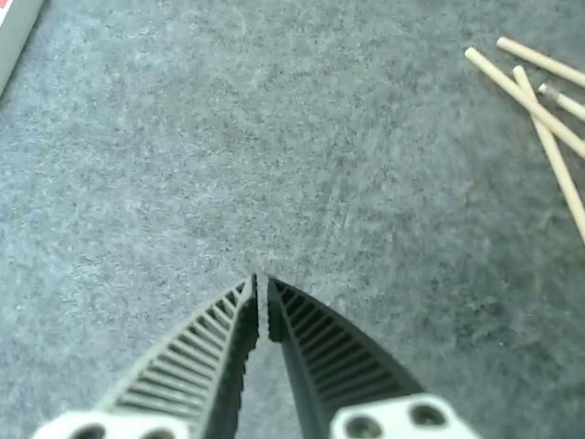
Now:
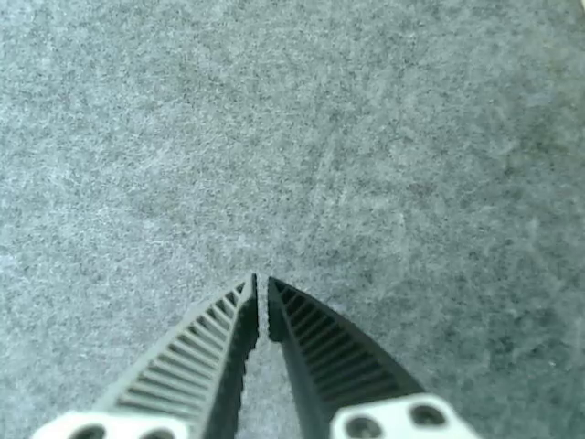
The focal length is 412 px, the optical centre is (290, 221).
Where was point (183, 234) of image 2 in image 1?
[226, 249]
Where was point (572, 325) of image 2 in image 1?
[516, 315]
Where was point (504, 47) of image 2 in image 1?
[464, 114]
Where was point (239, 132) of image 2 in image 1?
[268, 173]
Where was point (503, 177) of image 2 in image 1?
[464, 209]
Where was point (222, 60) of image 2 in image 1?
[256, 120]
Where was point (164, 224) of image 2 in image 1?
[212, 242]
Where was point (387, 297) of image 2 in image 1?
[379, 295]
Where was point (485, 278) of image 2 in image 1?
[452, 281]
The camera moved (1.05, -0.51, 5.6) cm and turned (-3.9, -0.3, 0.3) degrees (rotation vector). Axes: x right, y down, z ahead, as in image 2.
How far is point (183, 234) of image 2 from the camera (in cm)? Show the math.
Match in image 1: (226, 249)
Lens distortion: small
With the camera's turn undone = (226, 249) rotated by (3.9, 0.3, -0.3) degrees = (228, 221)
Parallax in x = 228 - 183 = 45 px
Pixels from centre = 228 - 290 = -62 px
Depth = (focal length * move right - pixels from centre * move ahead) / parallax = (412 * 1.05 - (-62) * 5.6) / 45 = (432.6 - (-347.2)) / 45 = 779.8 / 45 = 17.3 cm
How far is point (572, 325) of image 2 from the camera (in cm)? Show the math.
Match in image 1: (516, 315)
Lens distortion: small
With the camera's turn undone = (516, 315) rotated by (3.9, 0.3, -0.3) degrees = (516, 285)
Parallax in x = 516 - 572 = -56 px
Pixels from centre = 516 - 290 = 226 px
Depth = (focal length * move right - pixels from centre * move ahead) / parallax = (412 * 1.05 - 226 * 5.6) / (-56) = (432.6 - 1265.6) / (-56) = -833 / (-56) = 14.9 cm
